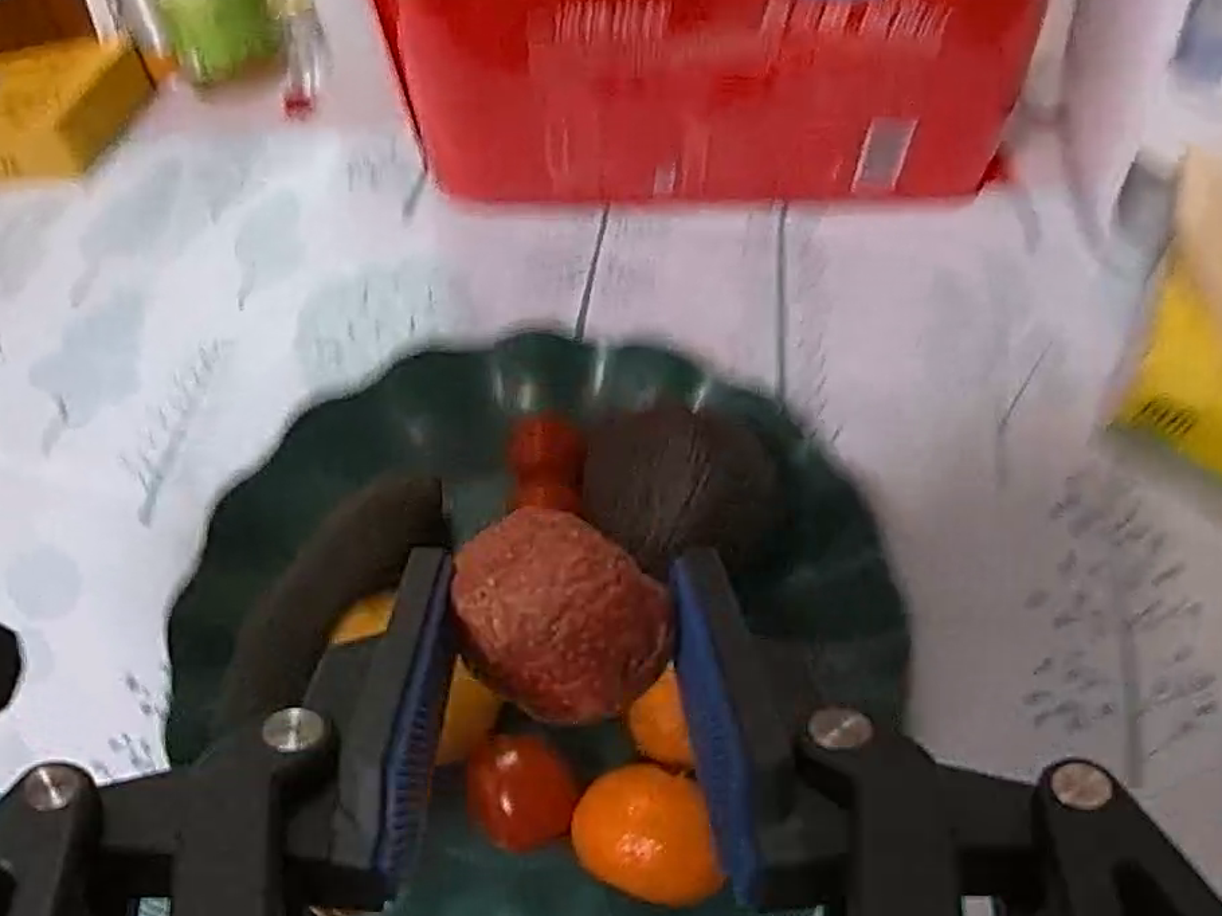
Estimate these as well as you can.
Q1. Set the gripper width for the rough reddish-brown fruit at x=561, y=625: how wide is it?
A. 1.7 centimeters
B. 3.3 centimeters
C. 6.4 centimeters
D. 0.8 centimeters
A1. B

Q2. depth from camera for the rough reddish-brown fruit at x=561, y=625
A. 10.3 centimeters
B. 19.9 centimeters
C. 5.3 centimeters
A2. A

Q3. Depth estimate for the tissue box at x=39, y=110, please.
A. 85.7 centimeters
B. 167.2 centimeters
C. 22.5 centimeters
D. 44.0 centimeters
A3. D

